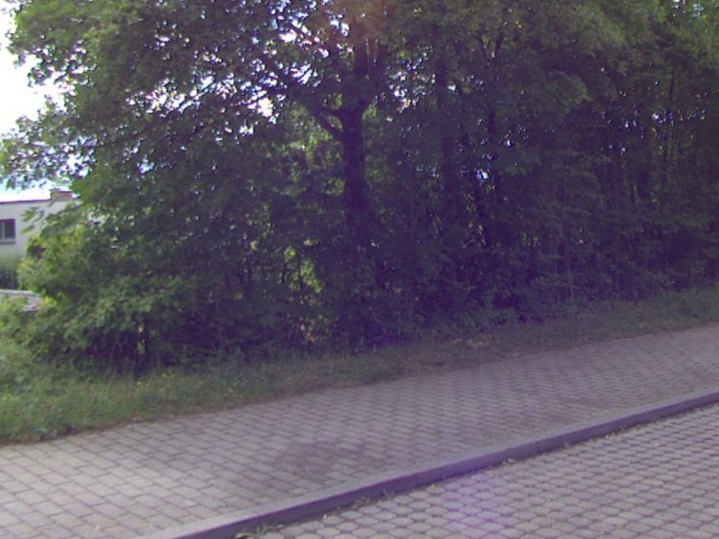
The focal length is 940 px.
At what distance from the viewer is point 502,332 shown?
9226 millimetres

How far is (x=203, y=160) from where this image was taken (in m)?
7.76

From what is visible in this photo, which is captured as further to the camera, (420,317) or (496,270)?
(496,270)

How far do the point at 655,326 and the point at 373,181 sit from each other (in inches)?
139

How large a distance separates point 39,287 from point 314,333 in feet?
12.6

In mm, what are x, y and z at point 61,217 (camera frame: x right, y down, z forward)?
(-2698, -458, 8430)

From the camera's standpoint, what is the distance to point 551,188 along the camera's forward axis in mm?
11925

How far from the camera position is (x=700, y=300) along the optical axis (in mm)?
11218

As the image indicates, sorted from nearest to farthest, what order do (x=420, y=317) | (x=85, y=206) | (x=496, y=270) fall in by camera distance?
(x=85, y=206) → (x=420, y=317) → (x=496, y=270)

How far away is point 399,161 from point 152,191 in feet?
10.3

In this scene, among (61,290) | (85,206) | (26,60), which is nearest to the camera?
(26,60)

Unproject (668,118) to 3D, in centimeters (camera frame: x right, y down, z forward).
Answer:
(445, -210, 1356)

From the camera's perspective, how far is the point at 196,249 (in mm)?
9126

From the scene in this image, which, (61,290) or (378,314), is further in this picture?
(378,314)

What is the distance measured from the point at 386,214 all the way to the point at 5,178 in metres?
4.24

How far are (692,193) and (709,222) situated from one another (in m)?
0.57

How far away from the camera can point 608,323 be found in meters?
9.93

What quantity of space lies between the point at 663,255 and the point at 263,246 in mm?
7779

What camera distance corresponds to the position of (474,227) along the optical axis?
35.7 ft

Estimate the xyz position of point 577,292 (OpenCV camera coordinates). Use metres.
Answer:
(2.86, 0.27, 12.54)

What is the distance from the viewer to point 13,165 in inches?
337

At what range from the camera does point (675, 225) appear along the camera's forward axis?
42.4 ft

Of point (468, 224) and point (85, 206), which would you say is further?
point (468, 224)
